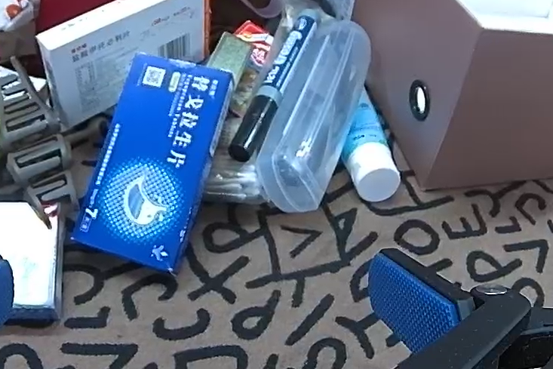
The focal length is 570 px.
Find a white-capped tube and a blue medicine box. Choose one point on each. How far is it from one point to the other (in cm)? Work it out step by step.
White-capped tube: at (367, 148), depth ≈ 33.9 cm
Blue medicine box: at (154, 163), depth ≈ 29.2 cm
Gap in the image plane ≈ 12.8 cm
Depth gap = 33.9 - 29.2 = 4.7 cm
Total distance = √(gap in the image plane² + depth gap²) = √(12.8² + 4.7²) = 13.6 cm
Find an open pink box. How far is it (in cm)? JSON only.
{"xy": [541, 93], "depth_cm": 30.0}
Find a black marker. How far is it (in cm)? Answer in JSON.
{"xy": [273, 93], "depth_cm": 34.0}
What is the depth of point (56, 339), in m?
0.254
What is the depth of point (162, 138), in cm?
29.6
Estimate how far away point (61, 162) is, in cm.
29.9
